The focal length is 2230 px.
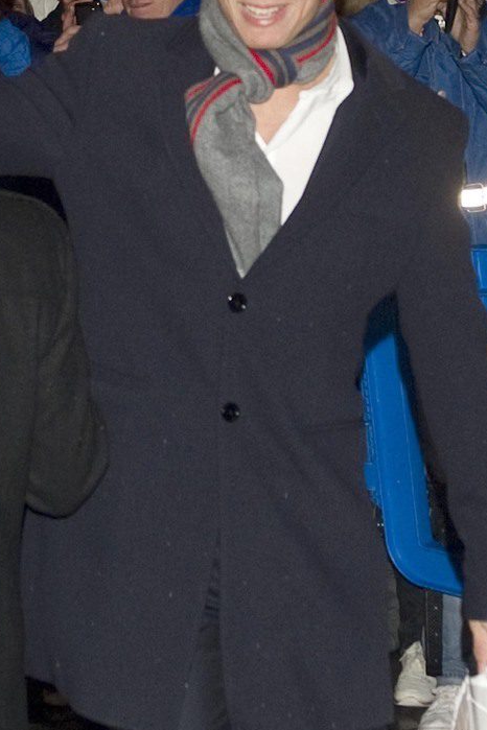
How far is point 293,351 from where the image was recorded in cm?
373

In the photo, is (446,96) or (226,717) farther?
(446,96)

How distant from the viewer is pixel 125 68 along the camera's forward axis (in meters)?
3.80

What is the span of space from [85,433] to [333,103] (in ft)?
2.40

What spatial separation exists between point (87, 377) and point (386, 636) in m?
0.70

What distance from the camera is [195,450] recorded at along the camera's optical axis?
3716 millimetres

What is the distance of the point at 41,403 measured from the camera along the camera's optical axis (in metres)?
3.59

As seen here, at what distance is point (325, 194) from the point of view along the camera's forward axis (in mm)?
3754

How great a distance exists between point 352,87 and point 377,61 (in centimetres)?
8

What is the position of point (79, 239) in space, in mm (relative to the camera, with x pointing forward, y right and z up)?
(3799, -278, 213)

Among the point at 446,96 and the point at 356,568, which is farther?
the point at 446,96

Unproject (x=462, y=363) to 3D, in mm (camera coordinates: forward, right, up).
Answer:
(3816, 375, 2)

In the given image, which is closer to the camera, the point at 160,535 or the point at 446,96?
the point at 160,535

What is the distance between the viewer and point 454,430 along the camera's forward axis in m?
3.83

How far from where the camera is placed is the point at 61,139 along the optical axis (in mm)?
3762

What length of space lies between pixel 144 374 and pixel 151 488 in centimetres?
19

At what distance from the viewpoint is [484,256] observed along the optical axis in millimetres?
6081

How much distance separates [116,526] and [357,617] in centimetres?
44

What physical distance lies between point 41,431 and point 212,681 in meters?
0.52

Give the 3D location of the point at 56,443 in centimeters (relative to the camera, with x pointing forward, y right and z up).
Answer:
(361, -30, -13)

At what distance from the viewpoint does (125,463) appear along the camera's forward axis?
3755mm
